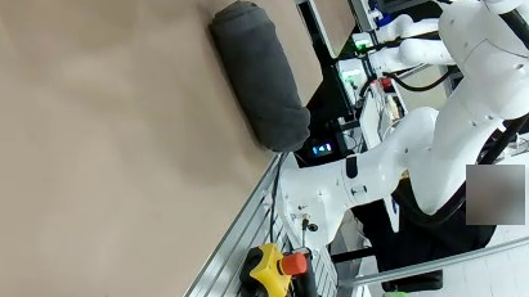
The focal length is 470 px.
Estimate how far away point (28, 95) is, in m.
0.300
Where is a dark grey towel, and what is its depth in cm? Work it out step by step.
Position in the image: (241, 30)
Edge pixels: (232, 4), (290, 150)
Apparent size = sqrt((290 - 232)^2 + (150 - 4)^2) = 157 px
Actual size: about 20.9 cm
Distance from the camera = focal length * actual size / apparent size = 470 * 20.9 / 157 = 62.6 cm
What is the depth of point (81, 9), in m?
0.372
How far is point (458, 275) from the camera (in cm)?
286.7
